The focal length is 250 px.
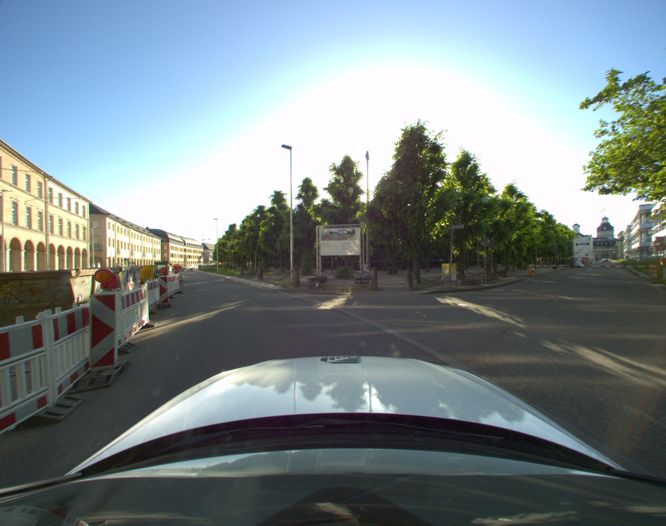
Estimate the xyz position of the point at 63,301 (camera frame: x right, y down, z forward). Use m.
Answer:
(-5.61, 0.80, 5.09)

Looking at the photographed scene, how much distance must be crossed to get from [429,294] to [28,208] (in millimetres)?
45564

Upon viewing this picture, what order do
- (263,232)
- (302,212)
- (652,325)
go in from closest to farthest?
1. (652,325)
2. (302,212)
3. (263,232)

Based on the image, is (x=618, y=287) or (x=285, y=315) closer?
(x=285, y=315)

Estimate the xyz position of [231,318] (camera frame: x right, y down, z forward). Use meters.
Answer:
(-3.03, 1.62, 7.14)

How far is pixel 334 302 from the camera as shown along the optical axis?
9573 mm

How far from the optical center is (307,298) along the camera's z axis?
10.6 meters

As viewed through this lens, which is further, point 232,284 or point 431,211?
point 232,284

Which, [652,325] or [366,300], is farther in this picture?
[366,300]

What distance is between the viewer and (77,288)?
523cm

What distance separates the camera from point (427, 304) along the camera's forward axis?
8659 mm

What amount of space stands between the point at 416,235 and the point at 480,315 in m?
8.07

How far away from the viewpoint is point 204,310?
8.64 meters

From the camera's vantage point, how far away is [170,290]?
964cm

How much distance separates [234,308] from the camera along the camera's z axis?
8.92 metres

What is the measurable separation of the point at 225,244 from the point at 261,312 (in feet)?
190

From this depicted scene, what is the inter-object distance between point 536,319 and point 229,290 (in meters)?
14.6

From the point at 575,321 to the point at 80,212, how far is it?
6492cm

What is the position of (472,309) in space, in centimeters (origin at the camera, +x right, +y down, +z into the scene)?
(411, 144, 759)

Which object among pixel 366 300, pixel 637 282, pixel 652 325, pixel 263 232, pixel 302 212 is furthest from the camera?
pixel 263 232

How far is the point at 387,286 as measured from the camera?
14720mm

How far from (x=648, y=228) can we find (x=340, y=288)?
7270 cm

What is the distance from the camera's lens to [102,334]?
359 centimetres
